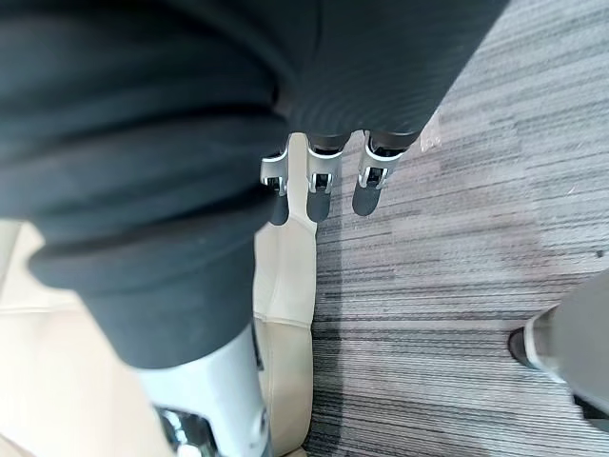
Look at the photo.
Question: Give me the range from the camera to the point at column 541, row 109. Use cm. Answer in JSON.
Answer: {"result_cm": 48.8}

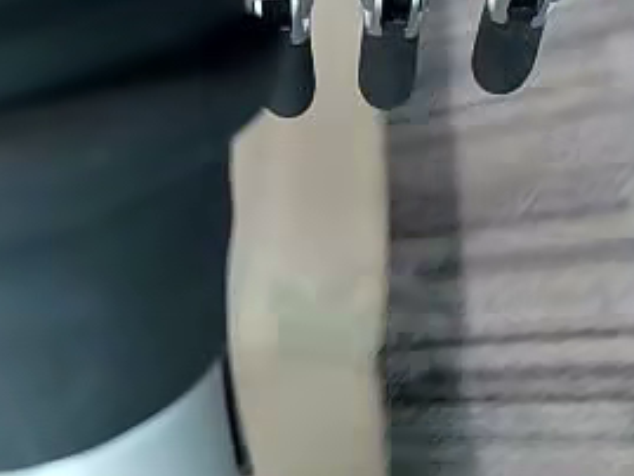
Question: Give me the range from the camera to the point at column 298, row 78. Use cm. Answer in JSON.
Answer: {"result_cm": 15.8}

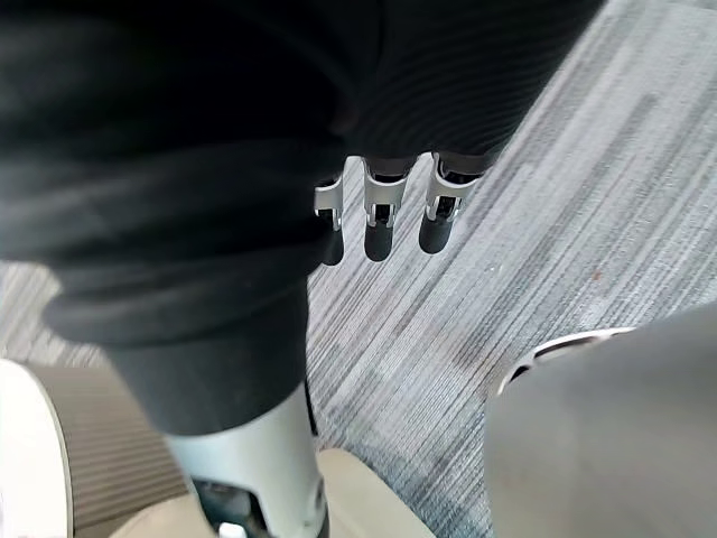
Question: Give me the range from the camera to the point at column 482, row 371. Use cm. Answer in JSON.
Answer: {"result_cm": 50.3}

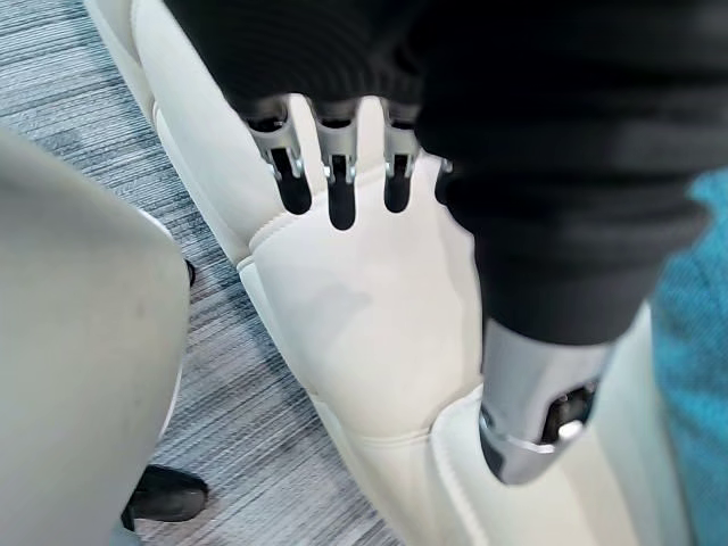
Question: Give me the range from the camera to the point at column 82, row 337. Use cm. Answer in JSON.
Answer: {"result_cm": 15.3}

